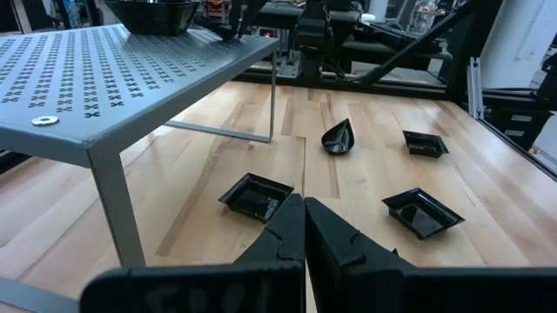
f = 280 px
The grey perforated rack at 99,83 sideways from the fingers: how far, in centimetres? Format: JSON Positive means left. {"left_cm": 12.8}
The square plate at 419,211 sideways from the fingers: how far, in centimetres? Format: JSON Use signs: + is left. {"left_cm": -14.7}
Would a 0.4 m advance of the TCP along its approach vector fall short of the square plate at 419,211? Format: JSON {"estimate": false}
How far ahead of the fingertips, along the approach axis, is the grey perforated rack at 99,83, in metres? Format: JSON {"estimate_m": 0.091}
